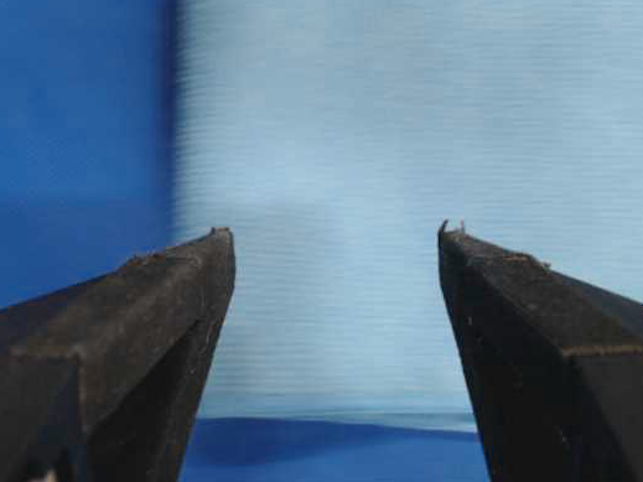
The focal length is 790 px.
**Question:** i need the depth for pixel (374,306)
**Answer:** 20.1 centimetres

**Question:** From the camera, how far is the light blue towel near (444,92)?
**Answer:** 20.7 centimetres

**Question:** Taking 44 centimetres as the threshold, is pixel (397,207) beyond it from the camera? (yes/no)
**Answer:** no

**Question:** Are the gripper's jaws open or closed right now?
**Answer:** Open

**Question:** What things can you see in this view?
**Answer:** Two dark gripper fingers, a pale blue cloth-like sheet and a darker blue surface around it.

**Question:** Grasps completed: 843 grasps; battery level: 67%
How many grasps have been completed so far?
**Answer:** 843 grasps

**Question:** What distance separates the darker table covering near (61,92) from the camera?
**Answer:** 21.3 centimetres

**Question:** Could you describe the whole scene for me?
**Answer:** Two dark, worn-looking gripper fingers reach in from the lower left and lower right. Beyond them is a pale blue, cloth-like sheet with faint ribbing, with a deeper blue surface showing along the left and bottom. Nothing is held between the fingers.

